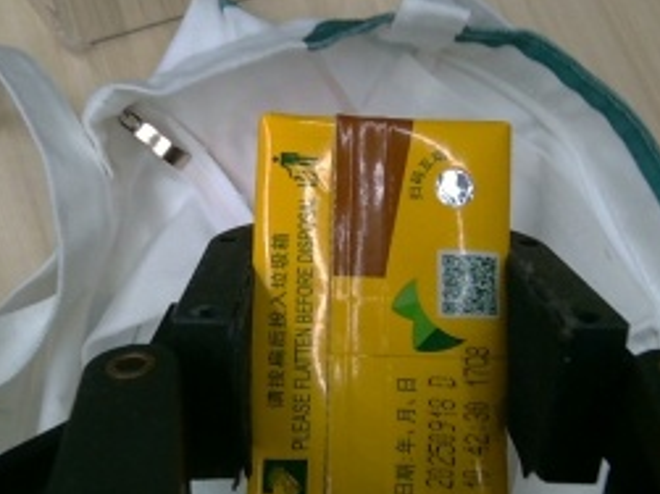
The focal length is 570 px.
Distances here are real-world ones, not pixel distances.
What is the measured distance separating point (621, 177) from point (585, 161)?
0.048 feet

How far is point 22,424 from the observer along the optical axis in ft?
0.683

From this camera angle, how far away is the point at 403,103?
0.753 ft

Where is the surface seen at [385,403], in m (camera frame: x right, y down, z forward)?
(0.007, 0.020, 0.072)

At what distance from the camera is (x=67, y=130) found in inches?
7.85

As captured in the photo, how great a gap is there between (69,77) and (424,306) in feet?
0.807

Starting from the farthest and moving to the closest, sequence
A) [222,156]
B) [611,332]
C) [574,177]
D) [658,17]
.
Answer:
[658,17] → [222,156] → [574,177] → [611,332]

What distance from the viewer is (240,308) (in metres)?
0.066

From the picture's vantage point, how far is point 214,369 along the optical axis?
2.46 inches

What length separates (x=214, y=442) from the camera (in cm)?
6.6

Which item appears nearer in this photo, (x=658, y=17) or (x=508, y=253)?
(x=508, y=253)

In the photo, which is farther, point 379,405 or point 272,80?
point 272,80

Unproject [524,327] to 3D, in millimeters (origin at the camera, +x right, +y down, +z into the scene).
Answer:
(24, 10, 70)

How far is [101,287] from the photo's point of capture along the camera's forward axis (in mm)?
217

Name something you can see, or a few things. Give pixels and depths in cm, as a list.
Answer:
- carton (382,306): 7.3 cm
- bag (156,227): 23.4 cm

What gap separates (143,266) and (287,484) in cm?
15.9

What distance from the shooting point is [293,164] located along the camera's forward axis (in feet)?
0.251

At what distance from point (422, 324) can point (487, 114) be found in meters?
0.175
